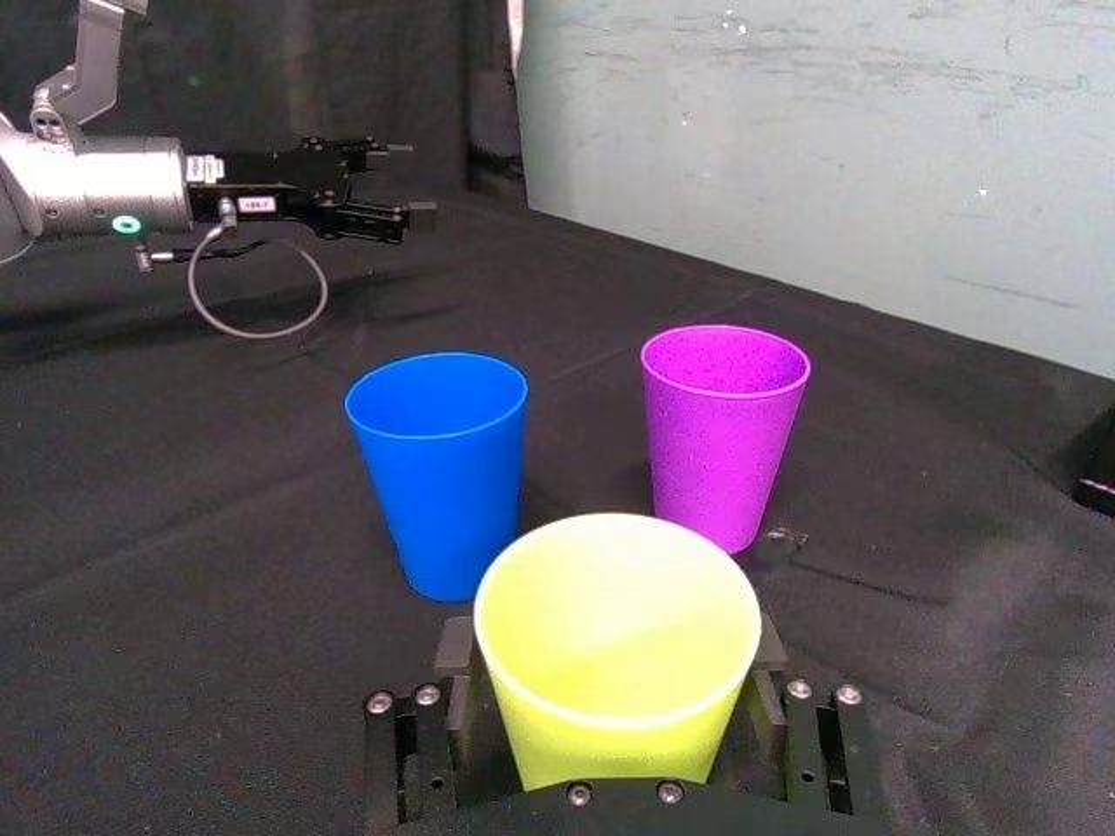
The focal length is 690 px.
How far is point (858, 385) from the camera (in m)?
0.414
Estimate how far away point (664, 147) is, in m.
0.963
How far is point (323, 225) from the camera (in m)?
0.437
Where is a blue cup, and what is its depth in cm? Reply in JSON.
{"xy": [439, 418], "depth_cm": 27.9}
